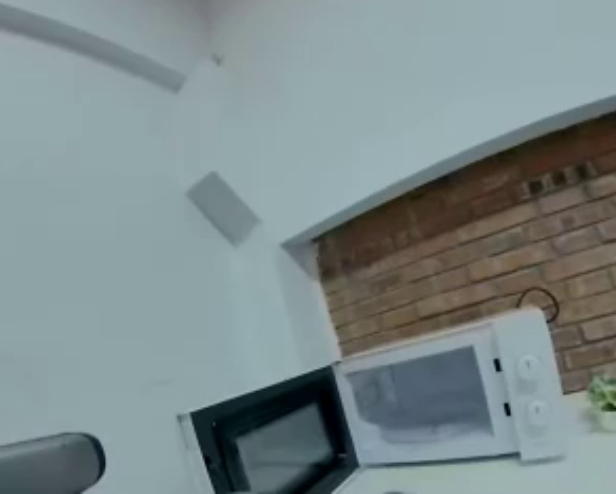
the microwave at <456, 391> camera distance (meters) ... 0.716
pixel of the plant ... <608, 400>
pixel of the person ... No person in view
